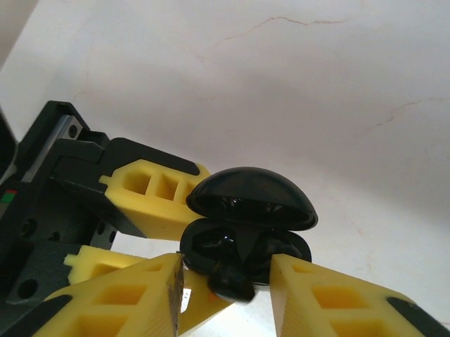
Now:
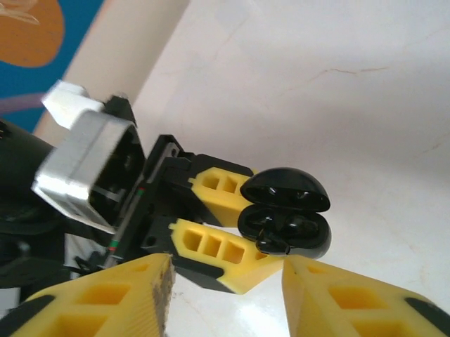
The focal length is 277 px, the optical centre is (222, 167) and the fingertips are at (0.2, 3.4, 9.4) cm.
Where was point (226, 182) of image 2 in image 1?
[160, 182]
